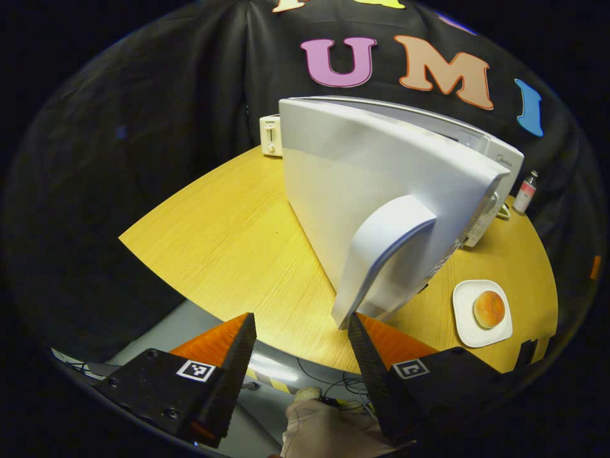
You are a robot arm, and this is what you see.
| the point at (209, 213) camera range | 414 mm |
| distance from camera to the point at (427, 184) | 83 mm |
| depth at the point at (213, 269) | 299 mm |
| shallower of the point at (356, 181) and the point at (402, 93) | The point at (356, 181) |
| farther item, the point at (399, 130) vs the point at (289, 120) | The point at (289, 120) |
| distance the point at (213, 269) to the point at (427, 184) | 315 mm |
